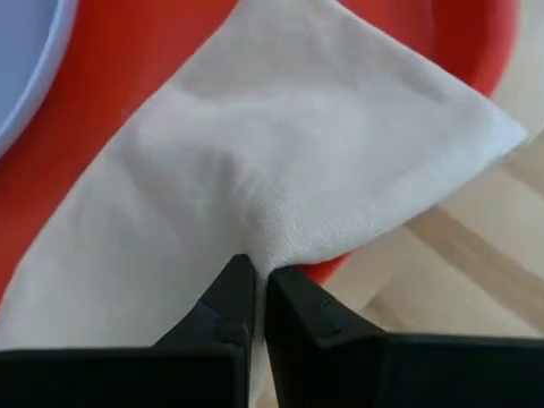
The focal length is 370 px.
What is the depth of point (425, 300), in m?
0.157
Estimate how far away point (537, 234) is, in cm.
14.8
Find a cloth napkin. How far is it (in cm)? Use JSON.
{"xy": [308, 135], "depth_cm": 12.8}
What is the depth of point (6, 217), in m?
0.198
